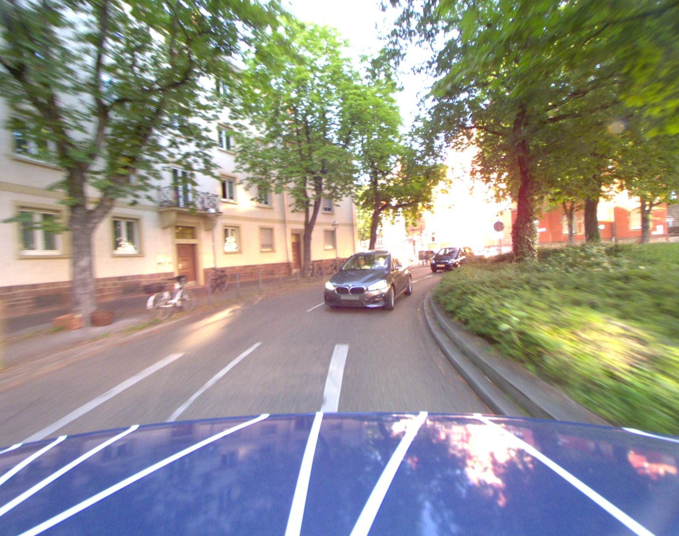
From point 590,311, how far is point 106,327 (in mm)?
9498

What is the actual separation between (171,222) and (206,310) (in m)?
6.03

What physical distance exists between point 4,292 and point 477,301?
12.3m

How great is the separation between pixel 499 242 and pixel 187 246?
116ft

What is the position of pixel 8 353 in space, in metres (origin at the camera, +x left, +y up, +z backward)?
(6.43, -1.65, -5.59)

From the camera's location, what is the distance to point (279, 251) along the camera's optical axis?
21348 mm

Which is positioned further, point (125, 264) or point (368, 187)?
point (368, 187)

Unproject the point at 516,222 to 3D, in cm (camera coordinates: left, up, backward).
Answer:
(-652, 169, -1185)

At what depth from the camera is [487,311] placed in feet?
15.8

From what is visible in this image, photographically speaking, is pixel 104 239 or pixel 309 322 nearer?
pixel 309 322

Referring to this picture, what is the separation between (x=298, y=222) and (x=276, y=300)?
12.0 meters

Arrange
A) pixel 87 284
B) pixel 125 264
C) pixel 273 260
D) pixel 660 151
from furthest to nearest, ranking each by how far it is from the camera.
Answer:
pixel 273 260 > pixel 125 264 > pixel 660 151 > pixel 87 284

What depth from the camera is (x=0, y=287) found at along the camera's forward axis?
26.8ft

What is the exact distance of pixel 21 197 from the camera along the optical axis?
872 centimetres

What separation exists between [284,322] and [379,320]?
234cm

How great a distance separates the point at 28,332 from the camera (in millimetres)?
7294

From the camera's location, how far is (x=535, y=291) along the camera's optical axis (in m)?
5.44

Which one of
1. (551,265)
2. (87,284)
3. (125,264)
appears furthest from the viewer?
(125,264)

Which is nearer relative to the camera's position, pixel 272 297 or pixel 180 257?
pixel 272 297

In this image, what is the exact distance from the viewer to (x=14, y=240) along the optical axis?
854 cm

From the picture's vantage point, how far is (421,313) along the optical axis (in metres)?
8.34

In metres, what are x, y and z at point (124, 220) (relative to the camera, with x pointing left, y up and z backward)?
(8.89, 1.96, -12.03)

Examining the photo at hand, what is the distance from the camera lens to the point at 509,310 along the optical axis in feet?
15.2
